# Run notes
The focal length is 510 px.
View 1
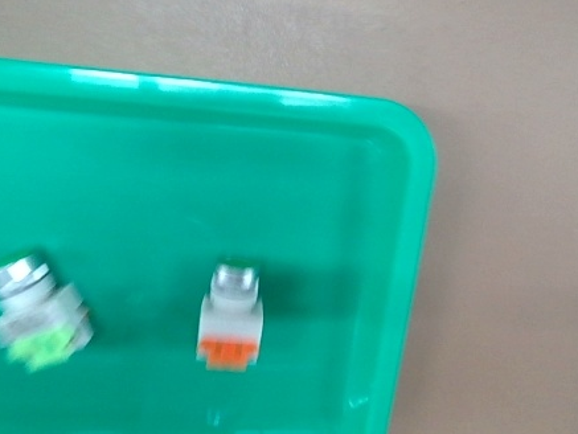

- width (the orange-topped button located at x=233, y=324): 1.4 inches
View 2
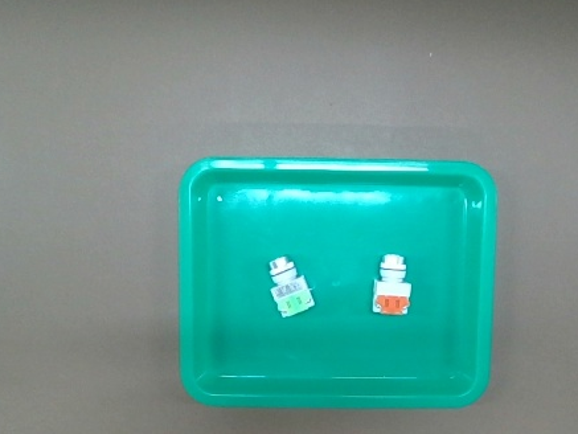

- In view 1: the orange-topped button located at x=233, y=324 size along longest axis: 2.5 inches
